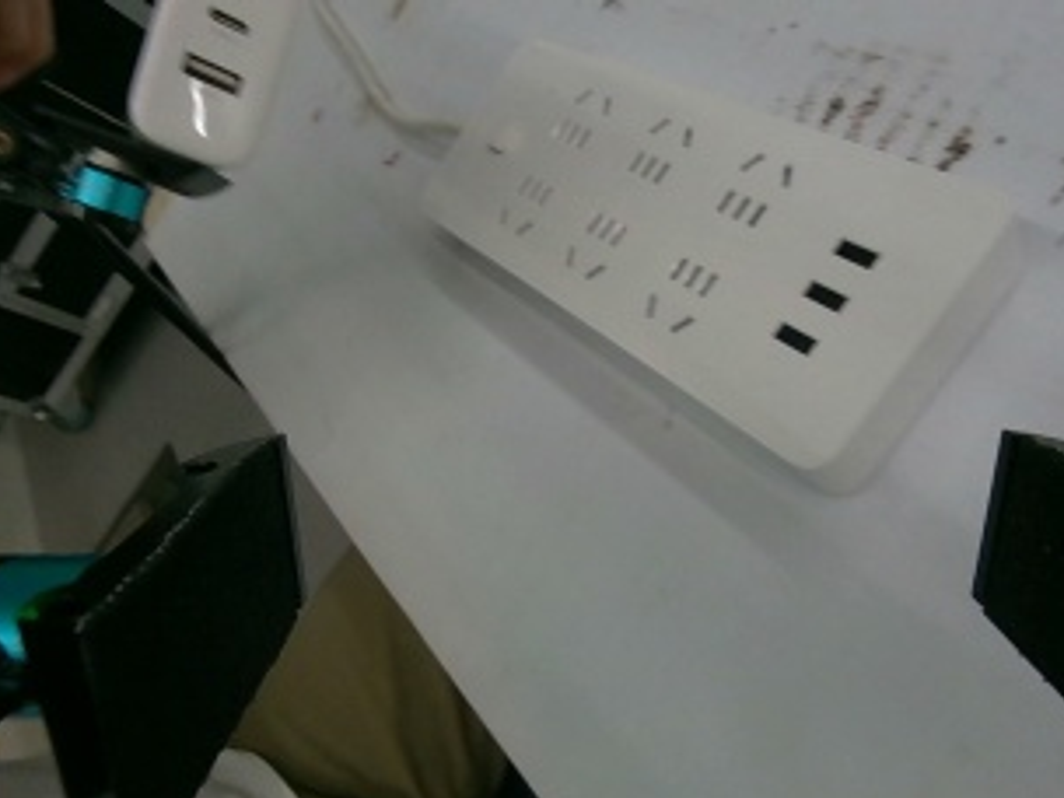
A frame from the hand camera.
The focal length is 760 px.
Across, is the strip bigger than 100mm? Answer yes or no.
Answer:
No
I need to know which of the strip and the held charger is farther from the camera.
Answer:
strip
